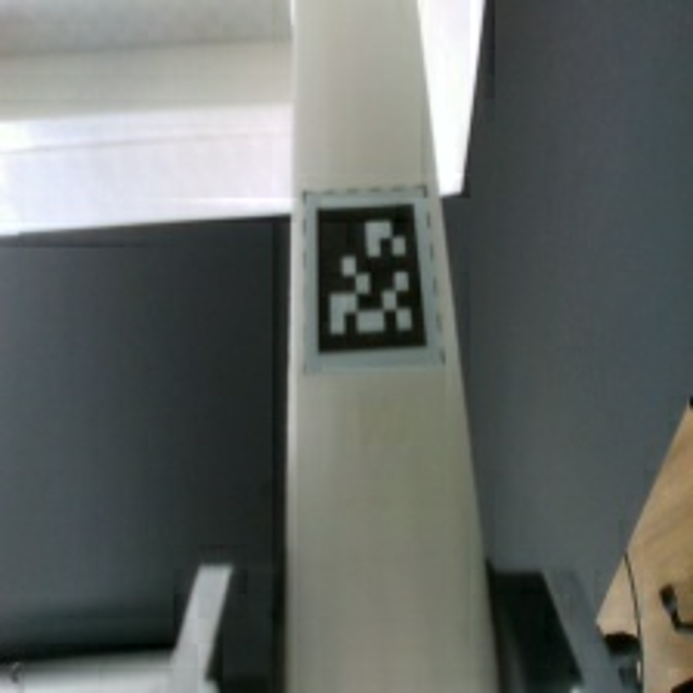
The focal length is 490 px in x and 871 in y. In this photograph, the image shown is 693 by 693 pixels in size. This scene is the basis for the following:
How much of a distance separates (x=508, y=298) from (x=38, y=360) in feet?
0.827

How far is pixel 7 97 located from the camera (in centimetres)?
17.7

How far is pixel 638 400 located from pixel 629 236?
3.33 inches

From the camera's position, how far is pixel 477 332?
0.889 feet

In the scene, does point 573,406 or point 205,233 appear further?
point 573,406

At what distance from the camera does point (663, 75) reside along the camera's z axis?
211 mm

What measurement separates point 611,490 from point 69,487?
36.3 cm

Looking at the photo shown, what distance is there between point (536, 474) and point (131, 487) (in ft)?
0.876

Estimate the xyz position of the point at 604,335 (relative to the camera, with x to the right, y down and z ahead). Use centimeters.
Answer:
(14.3, -0.2, 27.8)

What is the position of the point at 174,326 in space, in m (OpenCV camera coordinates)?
(-0.093, -0.004, 0.258)

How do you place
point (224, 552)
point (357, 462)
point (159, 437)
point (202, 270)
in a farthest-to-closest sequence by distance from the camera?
point (224, 552), point (159, 437), point (202, 270), point (357, 462)

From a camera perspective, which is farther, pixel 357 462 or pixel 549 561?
pixel 549 561

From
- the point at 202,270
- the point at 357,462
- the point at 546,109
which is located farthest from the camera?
the point at 202,270

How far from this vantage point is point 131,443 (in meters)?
0.296

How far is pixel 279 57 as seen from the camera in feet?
0.604

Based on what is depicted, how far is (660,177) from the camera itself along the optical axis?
0.766 ft

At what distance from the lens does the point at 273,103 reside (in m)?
0.173

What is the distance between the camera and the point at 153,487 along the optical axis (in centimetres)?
31.5

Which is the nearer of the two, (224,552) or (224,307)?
(224,307)

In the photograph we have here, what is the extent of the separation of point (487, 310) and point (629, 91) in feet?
0.285

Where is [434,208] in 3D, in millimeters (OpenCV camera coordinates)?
(16, -14, 93)

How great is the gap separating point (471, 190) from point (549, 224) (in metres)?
0.043

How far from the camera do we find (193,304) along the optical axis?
25.2 centimetres
